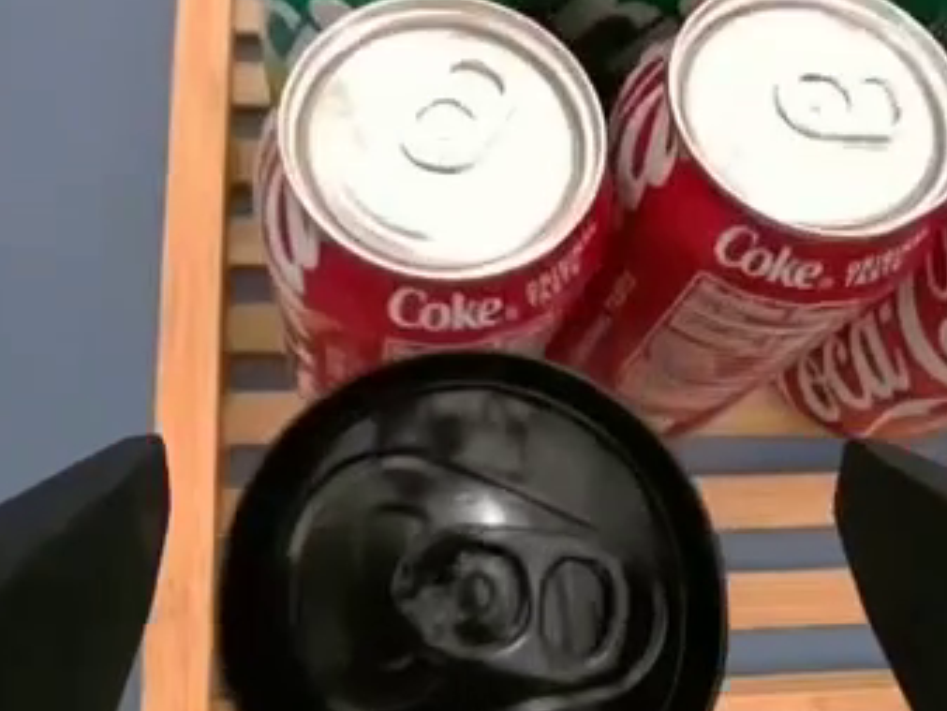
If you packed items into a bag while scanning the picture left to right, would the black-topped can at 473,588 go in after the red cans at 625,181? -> no
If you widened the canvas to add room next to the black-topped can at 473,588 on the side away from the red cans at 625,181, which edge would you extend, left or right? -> left
